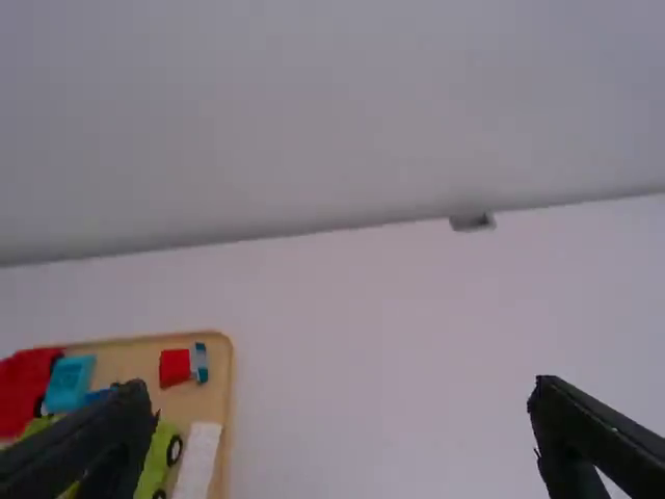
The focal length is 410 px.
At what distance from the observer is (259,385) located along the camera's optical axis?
0.454 metres

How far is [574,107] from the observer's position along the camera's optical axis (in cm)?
52.5

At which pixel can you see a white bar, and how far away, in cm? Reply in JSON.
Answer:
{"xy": [198, 460], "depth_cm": 39.5}

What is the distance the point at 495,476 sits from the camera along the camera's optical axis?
0.391 meters

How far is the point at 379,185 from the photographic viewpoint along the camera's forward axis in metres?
0.581

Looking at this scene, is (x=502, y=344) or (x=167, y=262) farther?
(x=167, y=262)

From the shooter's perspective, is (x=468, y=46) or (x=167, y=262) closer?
(x=468, y=46)

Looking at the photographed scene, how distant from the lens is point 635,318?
49.9cm

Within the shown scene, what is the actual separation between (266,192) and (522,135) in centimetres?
35.8

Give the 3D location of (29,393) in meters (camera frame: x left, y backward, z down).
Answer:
(0.329, -0.423, 0.147)

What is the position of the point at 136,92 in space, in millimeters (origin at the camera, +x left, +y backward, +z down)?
(221, -433, -174)

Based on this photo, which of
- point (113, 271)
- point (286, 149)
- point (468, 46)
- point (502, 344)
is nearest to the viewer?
point (468, 46)

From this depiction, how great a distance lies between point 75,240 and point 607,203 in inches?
31.72

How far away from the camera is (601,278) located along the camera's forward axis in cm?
53.9

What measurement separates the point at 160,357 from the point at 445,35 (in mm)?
468

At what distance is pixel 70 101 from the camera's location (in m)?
0.431

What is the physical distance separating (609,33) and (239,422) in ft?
1.954

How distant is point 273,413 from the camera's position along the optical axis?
434 millimetres
